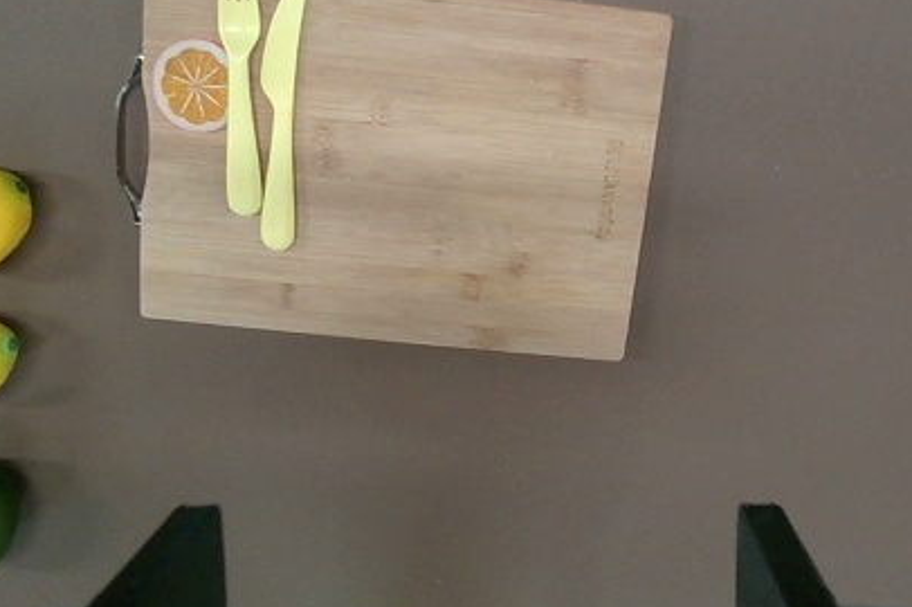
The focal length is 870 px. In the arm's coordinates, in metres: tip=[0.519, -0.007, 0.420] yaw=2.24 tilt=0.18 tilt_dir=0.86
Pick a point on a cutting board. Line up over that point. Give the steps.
Cutting board: at (477, 127)
Spot straight below the gripper: (499, 122)
Error right in the image ≈ -0.013 m
Error up in the image ≈ -0.002 m
Image right, in the arm's axes = (cos(yaw), sin(yaw)) = (cos(2.24), sin(2.24)) = (-0.620, 0.784)
Image up, in the arm's axes = (-sin(yaw), cos(yaw)) = (-0.784, -0.620)
Move = error right × image right + error up × image up = -0.013 × (-0.620, 0.784) + (-0.002) × (-0.784, -0.620) = (0.010, -0.009) m
Goal = tip + move = (0.519, -0.007) + (0.010, -0.009) = (0.529, -0.016) m
Length of the move = √(0.010² + (-0.009)²) = 0.013 m
Lined up before the move (within 0.02 m)? 0.013 < 0.02, so yes
